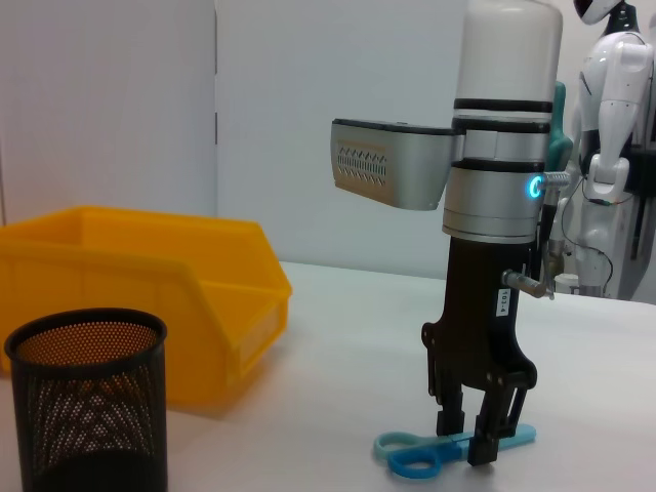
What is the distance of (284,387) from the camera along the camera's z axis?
20.33 inches

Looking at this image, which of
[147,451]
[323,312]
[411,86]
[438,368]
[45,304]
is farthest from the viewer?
[411,86]

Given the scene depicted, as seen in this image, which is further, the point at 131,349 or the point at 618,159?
the point at 618,159

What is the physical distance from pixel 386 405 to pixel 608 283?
61.77 inches

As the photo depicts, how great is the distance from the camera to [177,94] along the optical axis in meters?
0.77

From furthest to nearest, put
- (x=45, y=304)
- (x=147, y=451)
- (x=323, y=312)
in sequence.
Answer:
1. (x=323, y=312)
2. (x=45, y=304)
3. (x=147, y=451)

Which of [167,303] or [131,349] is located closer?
[131,349]

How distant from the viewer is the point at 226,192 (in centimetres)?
90.3

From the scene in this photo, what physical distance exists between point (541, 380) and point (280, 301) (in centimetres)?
23.7

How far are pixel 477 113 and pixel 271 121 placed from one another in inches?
21.61

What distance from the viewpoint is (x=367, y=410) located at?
485mm

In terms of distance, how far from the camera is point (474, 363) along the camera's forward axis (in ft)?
1.25

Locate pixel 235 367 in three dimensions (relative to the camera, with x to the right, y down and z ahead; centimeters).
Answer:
(-6.3, 8.7, 45.8)

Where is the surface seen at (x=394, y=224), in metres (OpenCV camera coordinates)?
(0.099, -0.032, 0.846)

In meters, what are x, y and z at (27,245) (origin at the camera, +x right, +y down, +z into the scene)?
(-0.219, -0.003, 0.469)

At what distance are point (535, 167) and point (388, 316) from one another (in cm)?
36.1

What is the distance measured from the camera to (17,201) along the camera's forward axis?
0.53m

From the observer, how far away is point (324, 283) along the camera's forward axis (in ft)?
2.60

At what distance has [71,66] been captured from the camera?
1.885 ft

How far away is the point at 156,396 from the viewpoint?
0.35 meters

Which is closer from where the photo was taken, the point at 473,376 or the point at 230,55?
the point at 473,376

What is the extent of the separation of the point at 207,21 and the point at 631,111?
1.32 meters

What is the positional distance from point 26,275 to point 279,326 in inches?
8.15
